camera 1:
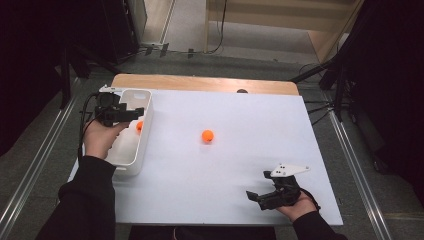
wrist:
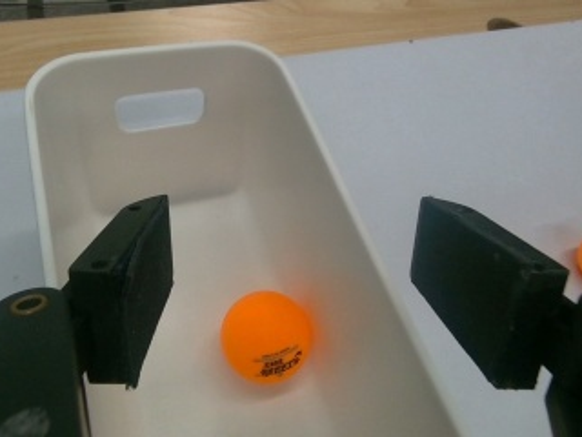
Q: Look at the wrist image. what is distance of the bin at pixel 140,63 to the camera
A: About 154mm.
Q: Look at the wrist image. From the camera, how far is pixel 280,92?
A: About 165mm.
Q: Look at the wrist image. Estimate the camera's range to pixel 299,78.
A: About 307mm.
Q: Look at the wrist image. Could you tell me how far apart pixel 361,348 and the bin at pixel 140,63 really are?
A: About 140mm.
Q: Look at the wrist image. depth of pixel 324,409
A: About 187mm.
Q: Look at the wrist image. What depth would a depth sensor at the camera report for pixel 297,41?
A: About 363mm.
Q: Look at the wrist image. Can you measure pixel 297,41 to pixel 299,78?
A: About 79mm.
